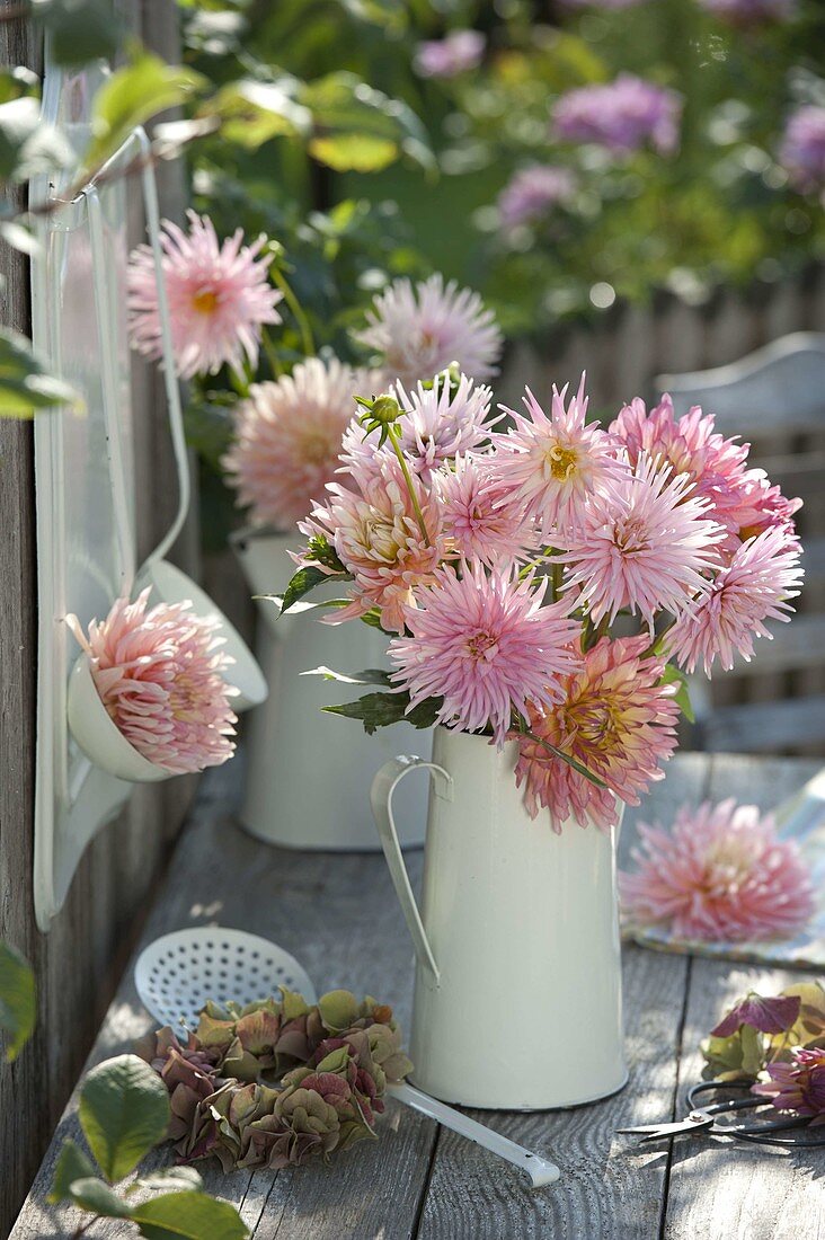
How long would a straight line from the white enamel pitcher @ [505, 939] to the pink dahlia bouquet @ [546, 575] be? I need it in m. Tell me briefly.
About 0.22 m, straight-line.
How long would a straight line from the white slotted skimmer @ [258, 979] to the pink dahlia flower @ [718, 877] be? I need it in m. Tell me briefly.
About 0.35 m, straight-line.
How long would a straight line from point [641, 446] to point [170, 698] be? I need it in m. Tell me briefly.
About 0.34 m, straight-line.
How long would a straight line from point [440, 504] to point [657, 892] be? I need it in m. Tell me briefly.
About 0.50 m, straight-line.
Please compare the pink dahlia flower @ [718, 877] and the white enamel pitcher @ [505, 939] and say which is nearer to the camera. Tell me briefly.
The white enamel pitcher.
In this picture, how far from the camera is the pink dahlia bouquet @ [546, 575]? I need it in m. Tell me briefly.
That's 1.35 m.
How much distance separates the camera from point [440, 504]? I need it in m. Tell me briefly.
Roughly 1.31 m from the viewpoint.
Less than 0.6 m between the lens and the white slotted skimmer?
No.
